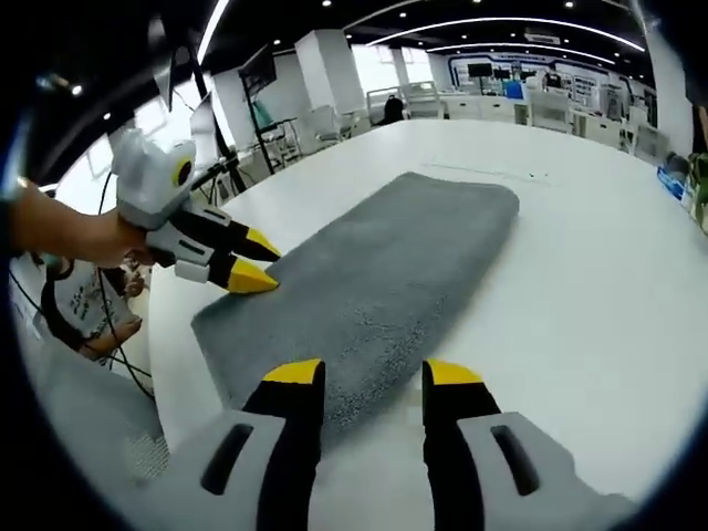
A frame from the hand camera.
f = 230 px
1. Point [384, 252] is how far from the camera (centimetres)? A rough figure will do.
21 centimetres
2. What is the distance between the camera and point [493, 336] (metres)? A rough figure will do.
0.14 metres
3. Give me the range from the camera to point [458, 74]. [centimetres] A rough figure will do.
476 centimetres
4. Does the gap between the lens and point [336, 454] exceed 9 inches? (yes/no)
no
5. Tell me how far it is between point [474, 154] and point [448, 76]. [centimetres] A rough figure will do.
748 centimetres
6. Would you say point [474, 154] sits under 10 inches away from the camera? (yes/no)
no
